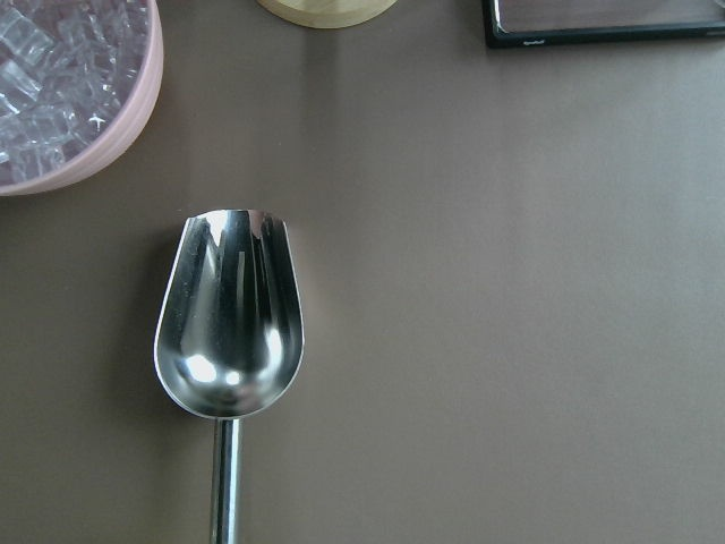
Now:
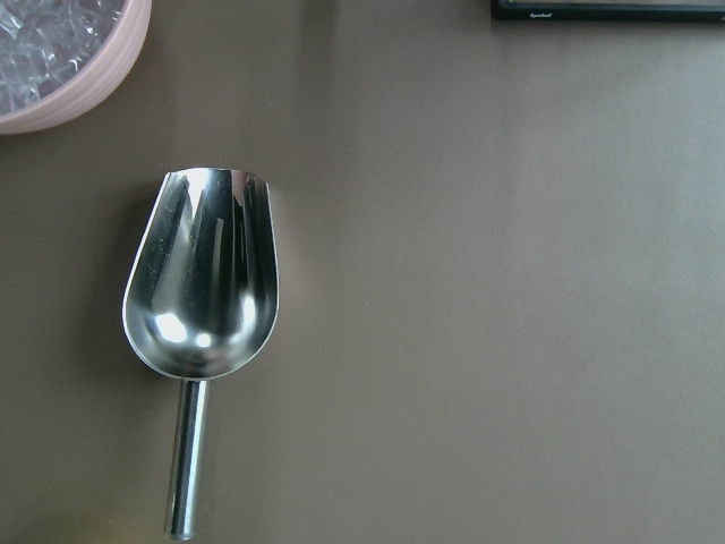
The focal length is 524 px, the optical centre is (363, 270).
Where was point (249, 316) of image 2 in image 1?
[276, 351]
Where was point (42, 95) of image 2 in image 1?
[68, 156]
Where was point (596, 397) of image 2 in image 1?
[616, 407]
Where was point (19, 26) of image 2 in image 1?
[39, 89]
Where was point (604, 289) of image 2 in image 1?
[615, 301]
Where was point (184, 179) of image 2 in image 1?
[203, 223]
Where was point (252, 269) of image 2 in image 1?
[275, 305]
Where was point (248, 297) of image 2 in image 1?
[273, 333]
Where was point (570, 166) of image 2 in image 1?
[573, 184]
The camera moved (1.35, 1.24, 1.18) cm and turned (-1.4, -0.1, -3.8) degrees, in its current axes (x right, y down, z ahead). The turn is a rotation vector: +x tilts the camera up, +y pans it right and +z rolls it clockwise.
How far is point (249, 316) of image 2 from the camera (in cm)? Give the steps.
Match in image 1: (276, 351)
Lens distortion: small
With the camera's turn undone = (276, 351) rotated by (1.4, 0.1, 3.8) degrees = (272, 332)
Disparity in x = 272 − 249 = 23 px
Pixels from centre = 272 − 363 = -91 px
Depth = (focal length × move right − pixels from centre × move ahead) ÷ disparity = (524 × 1.35 − (-91) × 1.18) ÷ 23 = (707.4 − (-107.38)) ÷ 23 = 814.78 ÷ 23 = 35.4 cm
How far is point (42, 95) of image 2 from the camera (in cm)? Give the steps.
Match in image 1: (68, 156)
Lens distortion: small
With the camera's turn undone = (68, 156) rotated by (1.4, 0.1, 3.8) degrees = (76, 123)
Disparity in x = 76 − 42 = 34 px
Pixels from centre = 76 − 363 = -287 px
Depth = (focal length × move right − pixels from centre × move ahead) ÷ disparity = (524 × 1.35 − (-287) × 1.18) ÷ 34 = (707.4 − (-338.66)) ÷ 34 = 1046.06 ÷ 34 = 30.8 cm
